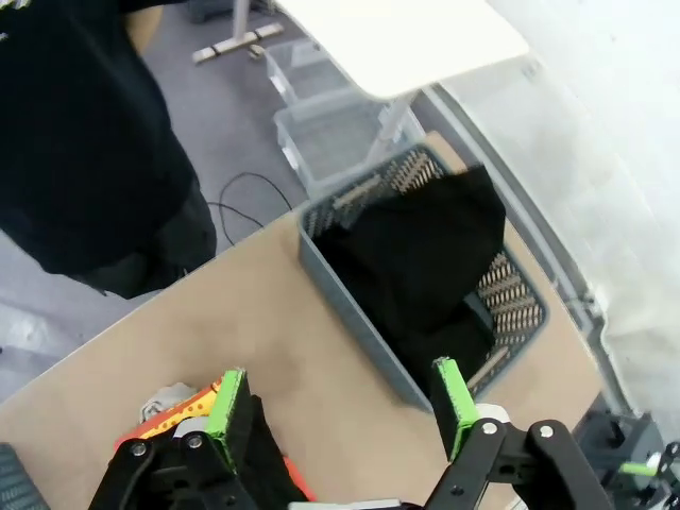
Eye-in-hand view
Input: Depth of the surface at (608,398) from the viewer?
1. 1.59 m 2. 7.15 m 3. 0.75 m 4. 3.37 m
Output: 1
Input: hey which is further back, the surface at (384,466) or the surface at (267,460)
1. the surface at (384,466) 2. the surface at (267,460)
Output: 1
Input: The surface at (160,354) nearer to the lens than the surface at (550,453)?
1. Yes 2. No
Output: 2
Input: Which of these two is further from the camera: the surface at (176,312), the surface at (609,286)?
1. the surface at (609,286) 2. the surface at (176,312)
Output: 1
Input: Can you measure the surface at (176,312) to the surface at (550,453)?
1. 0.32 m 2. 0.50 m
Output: 2
